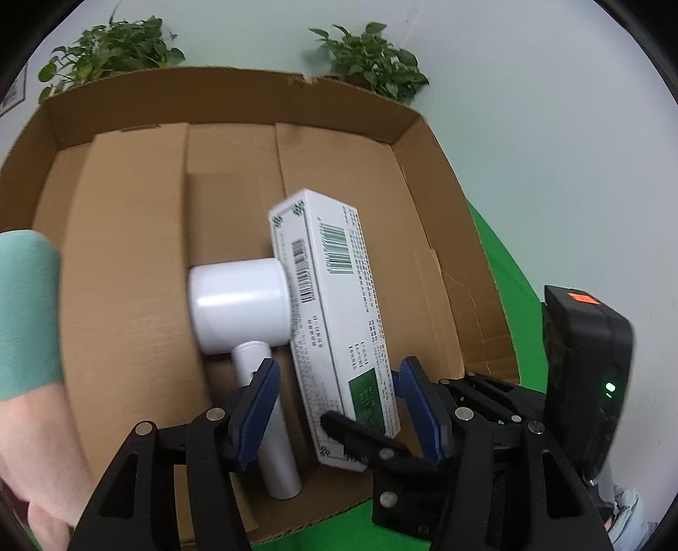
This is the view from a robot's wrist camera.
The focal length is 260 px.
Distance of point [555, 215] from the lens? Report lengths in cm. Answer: 43.8 cm
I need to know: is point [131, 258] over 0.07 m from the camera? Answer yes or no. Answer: yes
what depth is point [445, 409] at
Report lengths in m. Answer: 0.079 m
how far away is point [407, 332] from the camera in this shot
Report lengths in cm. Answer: 24.8 cm
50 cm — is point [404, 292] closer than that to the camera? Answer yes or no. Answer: yes
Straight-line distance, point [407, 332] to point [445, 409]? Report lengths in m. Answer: 0.171 m
